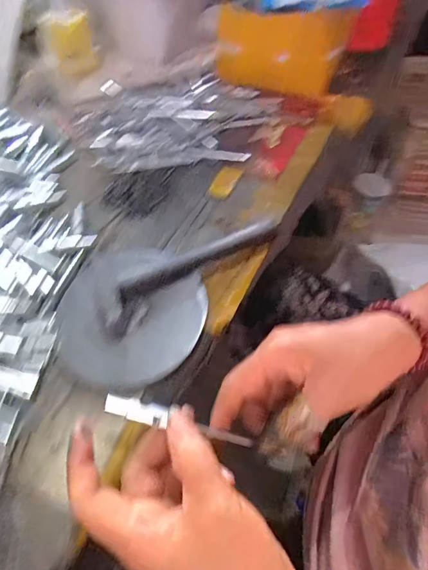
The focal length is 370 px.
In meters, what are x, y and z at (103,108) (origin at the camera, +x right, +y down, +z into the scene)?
(-0.142, -0.225, 0.473)

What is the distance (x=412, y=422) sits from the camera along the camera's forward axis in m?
0.275

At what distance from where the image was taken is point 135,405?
0.247 metres

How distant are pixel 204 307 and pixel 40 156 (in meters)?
0.286

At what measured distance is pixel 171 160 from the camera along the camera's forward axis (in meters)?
0.430

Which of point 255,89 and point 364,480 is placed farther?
point 255,89

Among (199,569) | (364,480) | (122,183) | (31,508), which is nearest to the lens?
(199,569)

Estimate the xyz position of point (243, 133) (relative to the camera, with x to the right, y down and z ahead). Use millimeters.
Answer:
(37, -187, 456)

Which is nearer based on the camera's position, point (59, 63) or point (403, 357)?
point (403, 357)

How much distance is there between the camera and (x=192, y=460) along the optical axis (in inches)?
8.70

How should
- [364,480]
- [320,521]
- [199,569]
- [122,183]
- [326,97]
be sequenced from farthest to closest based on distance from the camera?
[326,97] → [122,183] → [320,521] → [364,480] → [199,569]

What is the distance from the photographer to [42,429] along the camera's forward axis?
26.8 centimetres

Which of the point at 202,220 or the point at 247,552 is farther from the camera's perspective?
the point at 202,220

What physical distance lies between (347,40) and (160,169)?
13.54 inches

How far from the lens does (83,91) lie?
1.650ft

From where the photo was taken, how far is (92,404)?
0.911 ft

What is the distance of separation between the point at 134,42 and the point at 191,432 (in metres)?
0.534

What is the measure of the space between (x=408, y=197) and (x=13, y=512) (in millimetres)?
1292

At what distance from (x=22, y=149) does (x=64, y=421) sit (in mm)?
334

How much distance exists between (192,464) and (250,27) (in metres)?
0.479

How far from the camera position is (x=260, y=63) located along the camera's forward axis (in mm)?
506

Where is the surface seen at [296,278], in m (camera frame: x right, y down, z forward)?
(0.100, -0.007, 0.449)

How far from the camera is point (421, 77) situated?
134.5cm
